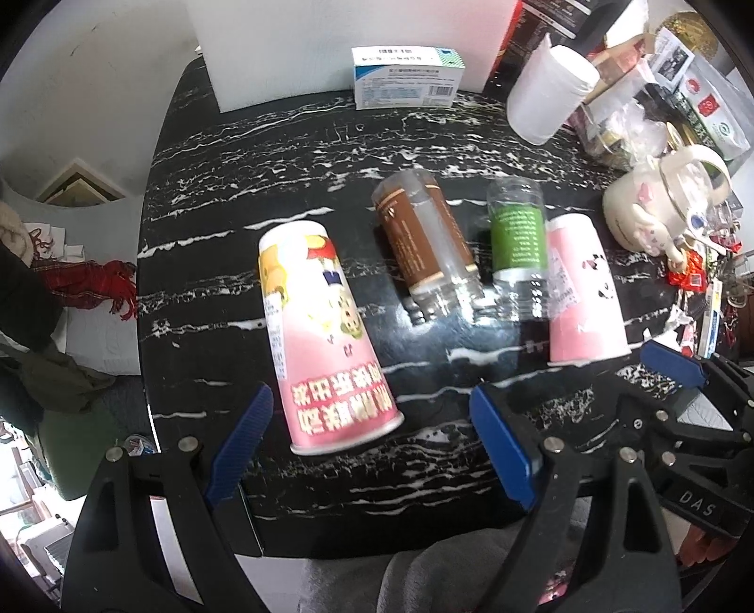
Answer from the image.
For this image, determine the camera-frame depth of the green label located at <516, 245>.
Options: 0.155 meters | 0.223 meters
0.223 meters

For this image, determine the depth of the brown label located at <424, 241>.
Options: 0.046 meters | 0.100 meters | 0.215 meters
0.215 meters

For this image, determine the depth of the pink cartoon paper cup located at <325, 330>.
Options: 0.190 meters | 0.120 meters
0.190 meters

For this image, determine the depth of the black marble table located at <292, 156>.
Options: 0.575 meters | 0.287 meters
0.287 meters

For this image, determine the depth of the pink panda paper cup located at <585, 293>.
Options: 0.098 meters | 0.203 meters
0.203 meters

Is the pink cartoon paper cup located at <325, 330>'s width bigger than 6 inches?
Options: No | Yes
No

